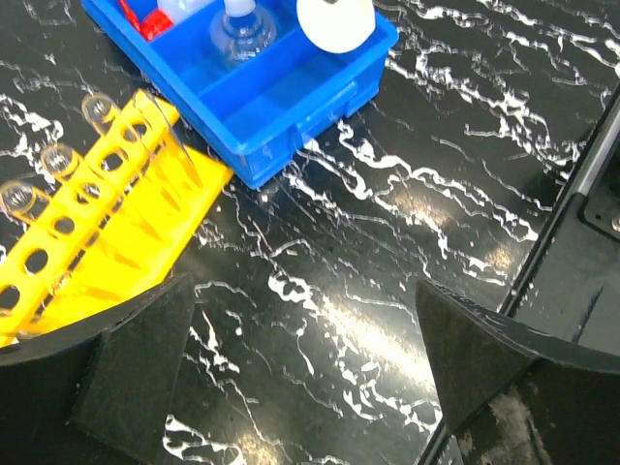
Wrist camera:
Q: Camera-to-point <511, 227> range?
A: 392 millimeters
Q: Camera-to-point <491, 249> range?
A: 385 millimeters
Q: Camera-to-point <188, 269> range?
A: 372 millimeters
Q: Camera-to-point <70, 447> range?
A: 72 millimeters
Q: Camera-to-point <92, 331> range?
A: 85 millimeters
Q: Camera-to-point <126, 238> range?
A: 324 millimeters
